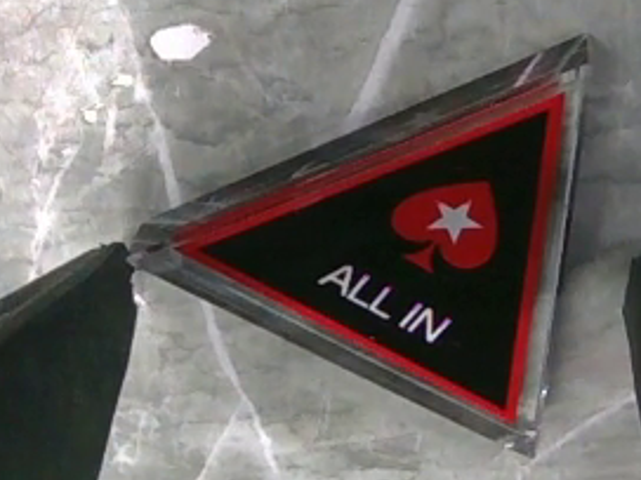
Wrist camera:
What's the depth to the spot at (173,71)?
About 13.9cm.
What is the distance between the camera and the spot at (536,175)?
About 13.4cm.
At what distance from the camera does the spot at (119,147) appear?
About 14.8cm.
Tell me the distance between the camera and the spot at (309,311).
About 15.3cm.
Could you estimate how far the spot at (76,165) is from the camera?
About 15.1cm.
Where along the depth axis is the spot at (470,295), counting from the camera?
About 14.7cm.
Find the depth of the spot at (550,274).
About 14.3cm.
